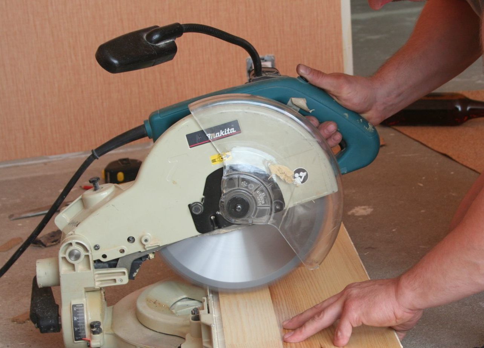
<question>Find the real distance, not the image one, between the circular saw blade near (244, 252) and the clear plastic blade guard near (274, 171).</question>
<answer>Approximately 0.5 ft</answer>
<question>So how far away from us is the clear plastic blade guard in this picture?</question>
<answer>Approximately 4.0 ft</answer>
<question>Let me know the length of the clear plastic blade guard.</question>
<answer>Approximately 0.9 ft</answer>
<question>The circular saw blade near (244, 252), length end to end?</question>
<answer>Approximately 0.8 ft</answer>
